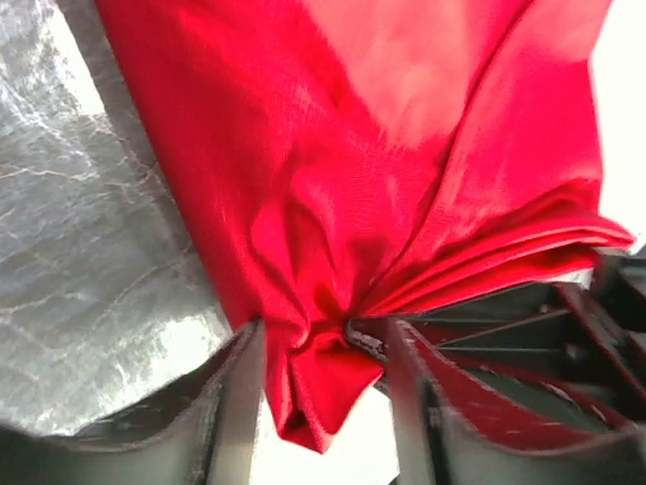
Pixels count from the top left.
(1) the depth at point (551, 122)?
Solution: ~22.0 centimeters.
(2) Estimate how far point (551, 122) lies from point (618, 259) in the physical scene.
Solution: ~7.8 centimeters.
(3) Which is nearer in depth, point (618, 259) or point (256, 281)?
Solution: Point (256, 281).
(4) Please tell me the depth of point (424, 52) as seen from the camera.
Solution: ~16.7 centimeters.
